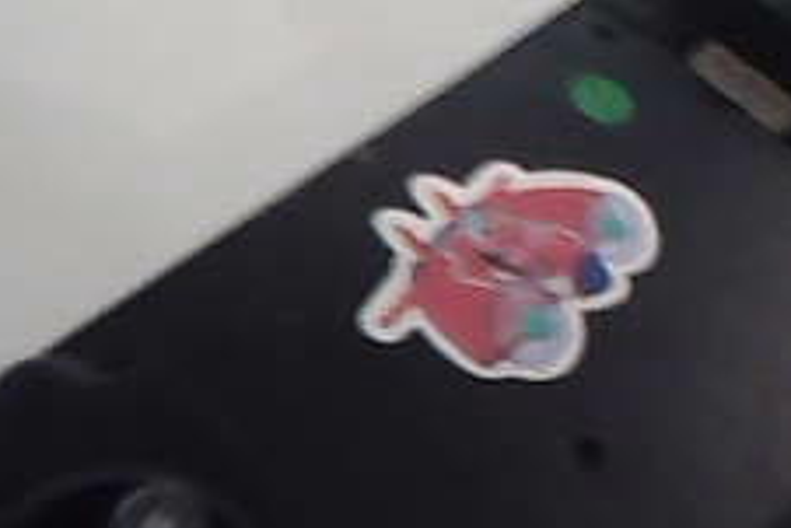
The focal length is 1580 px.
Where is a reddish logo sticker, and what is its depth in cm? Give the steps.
Location: (505, 257)
Edges: (392, 255), (627, 288)
Apparent span = sqrt((627 - 392)^2 + (288 - 255)^2) = 237 px
True span: about 3.6 cm
Depth = focal length * true span / apparent span = 1580 * 3.6 / 237 = 24.0 cm
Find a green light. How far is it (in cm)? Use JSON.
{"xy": [596, 96], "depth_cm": 25.7}
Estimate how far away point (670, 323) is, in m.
0.230
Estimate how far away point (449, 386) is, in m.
0.211
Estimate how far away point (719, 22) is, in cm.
27.4
